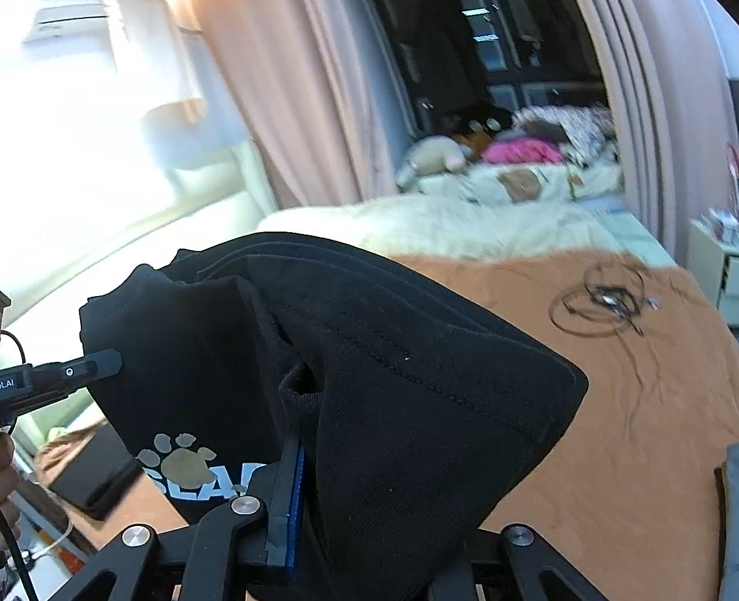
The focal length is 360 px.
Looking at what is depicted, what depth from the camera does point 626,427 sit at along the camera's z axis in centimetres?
37.6

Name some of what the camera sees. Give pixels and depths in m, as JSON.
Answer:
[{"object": "sweatshirt", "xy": [390, 388], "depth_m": 0.087}]

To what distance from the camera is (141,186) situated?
4.045 ft

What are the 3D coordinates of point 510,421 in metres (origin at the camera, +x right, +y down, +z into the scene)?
(0.032, 0.026, 0.074)

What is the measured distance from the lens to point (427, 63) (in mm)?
1690

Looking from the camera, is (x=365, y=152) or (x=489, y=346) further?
(x=365, y=152)

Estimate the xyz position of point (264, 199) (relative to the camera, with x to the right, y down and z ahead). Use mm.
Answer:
(-543, -552, 1837)

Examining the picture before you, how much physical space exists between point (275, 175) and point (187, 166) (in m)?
0.47

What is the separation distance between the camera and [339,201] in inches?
68.39

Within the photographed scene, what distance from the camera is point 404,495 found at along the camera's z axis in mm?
73

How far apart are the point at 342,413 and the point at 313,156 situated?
177.4 centimetres

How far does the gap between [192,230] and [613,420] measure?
5.309 ft

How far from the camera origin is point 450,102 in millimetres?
1786

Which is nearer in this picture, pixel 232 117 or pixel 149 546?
pixel 149 546

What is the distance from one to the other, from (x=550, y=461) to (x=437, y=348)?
389 mm

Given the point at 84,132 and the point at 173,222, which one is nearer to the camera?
the point at 84,132

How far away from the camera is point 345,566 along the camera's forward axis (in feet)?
0.23

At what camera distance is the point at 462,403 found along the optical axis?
0.261 feet
